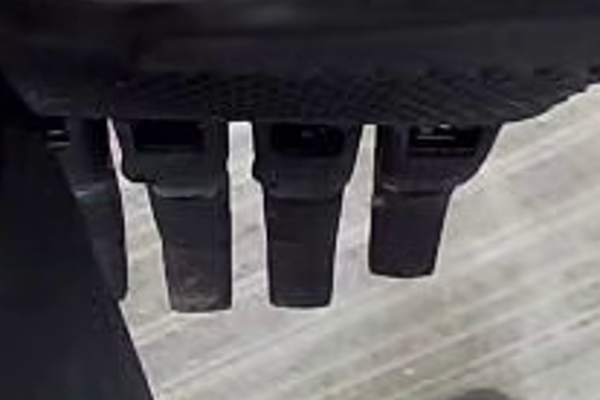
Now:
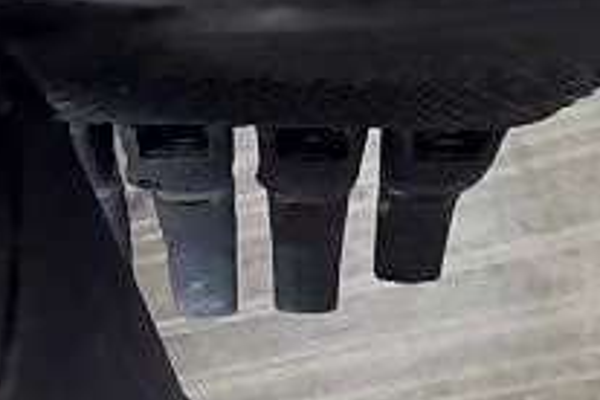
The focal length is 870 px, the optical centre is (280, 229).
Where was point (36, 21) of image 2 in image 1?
on the gripper
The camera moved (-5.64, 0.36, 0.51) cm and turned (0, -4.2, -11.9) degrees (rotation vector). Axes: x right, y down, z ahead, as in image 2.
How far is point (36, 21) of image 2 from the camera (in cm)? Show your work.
In image 1: it moves with the camera, so can't triangulate
Estimated depth ≈ 6.3 cm
